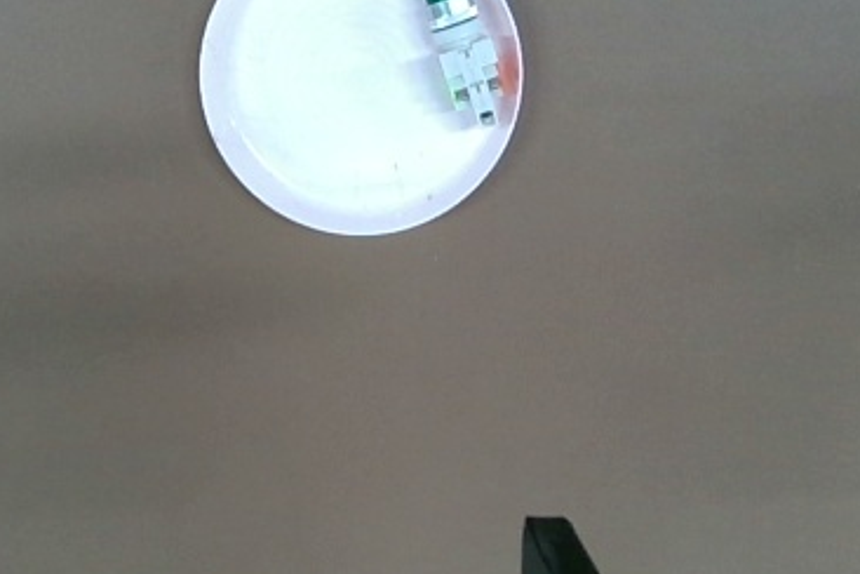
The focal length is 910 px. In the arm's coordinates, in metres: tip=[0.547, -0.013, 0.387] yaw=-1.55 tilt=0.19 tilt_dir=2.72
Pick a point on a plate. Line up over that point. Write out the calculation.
Plate: at (327, 109)
Going straight down, the gripper lands at: (353, 132)
Error right in the image ≈ -0.016 m
Error up in the image ≈ 0.014 m
Image right, in the arm's axes = (cos(yaw), sin(yaw)) = (cos(-1.55), sin(-1.55)) = (0.021, -1.000)
Image up, in the arm's axes = (-sin(yaw), cos(yaw)) = (1.000, 0.021)
Move = error right · image right + error up · image up = -0.016 · (0.021, -1.000) + 0.014 · (1.000, 0.021) = (0.014, 0.016) m
Target = tip + move = (0.547, -0.013) + (0.014, 0.016) = (0.561, 0.003) m
Distance to move = √(0.014² + 0.016²) = 0.021 m
Lined up already (within 0.02 m)? 0.021 ≥ 0.02, so no
